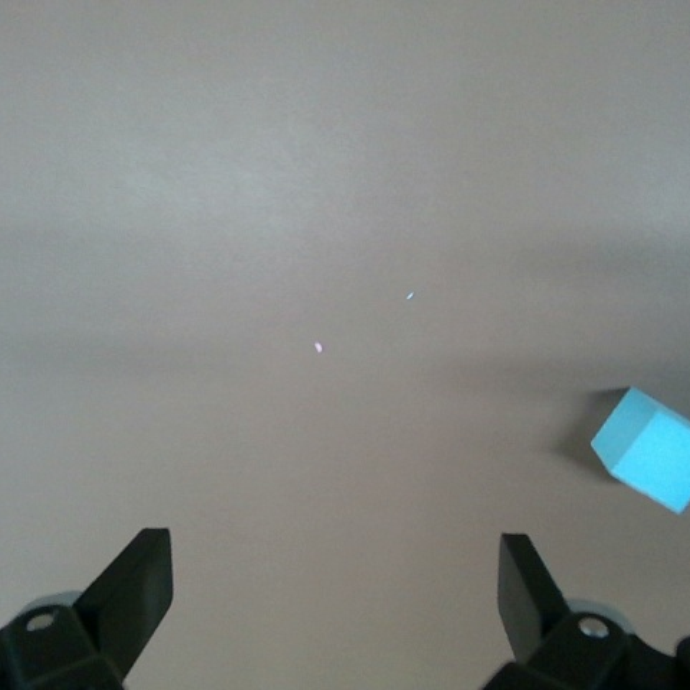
The lateral shift required before the jaws line up with the light blue block at (649, 446) is 21.3 cm right.
The forward distance from the fingertips along the approach axis to the light blue block at (649, 446) is 24.0 cm.
